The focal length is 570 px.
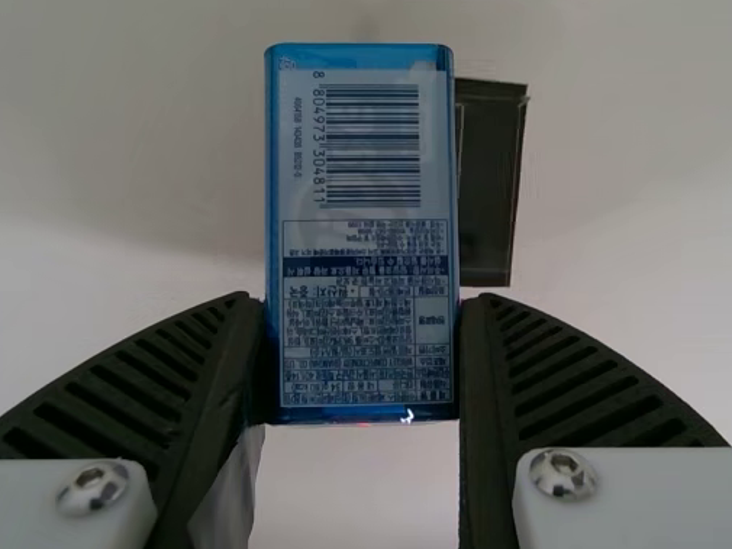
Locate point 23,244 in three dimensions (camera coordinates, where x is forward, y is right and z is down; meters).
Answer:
(0.158, -0.092, -0.008)

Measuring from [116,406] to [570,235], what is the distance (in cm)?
13.1

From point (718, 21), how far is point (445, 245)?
0.115m

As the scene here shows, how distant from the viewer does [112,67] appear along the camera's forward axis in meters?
0.148

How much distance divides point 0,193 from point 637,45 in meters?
0.179

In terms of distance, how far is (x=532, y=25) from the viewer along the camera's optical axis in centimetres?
15.1

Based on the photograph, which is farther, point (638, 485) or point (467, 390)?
point (467, 390)

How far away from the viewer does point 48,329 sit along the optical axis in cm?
16.4

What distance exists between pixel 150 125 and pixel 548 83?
11.0cm

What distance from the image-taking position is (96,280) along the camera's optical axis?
161mm

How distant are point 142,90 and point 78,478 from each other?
0.112 metres

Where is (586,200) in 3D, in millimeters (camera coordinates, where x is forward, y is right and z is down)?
(165, 66, -22)

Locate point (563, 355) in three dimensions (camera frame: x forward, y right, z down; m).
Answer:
(0.098, 0.035, 0.014)

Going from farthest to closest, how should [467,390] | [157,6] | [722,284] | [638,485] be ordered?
[722,284] → [157,6] → [467,390] → [638,485]

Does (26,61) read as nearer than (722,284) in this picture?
Yes

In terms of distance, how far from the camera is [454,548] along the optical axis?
0.191 m

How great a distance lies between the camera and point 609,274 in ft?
0.561

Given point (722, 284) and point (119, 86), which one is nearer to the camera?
point (119, 86)

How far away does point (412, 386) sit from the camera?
116 mm

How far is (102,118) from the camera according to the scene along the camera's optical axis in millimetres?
151

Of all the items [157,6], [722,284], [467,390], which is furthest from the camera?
[722,284]

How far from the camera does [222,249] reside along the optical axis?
16.1cm

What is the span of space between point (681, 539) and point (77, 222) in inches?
6.11
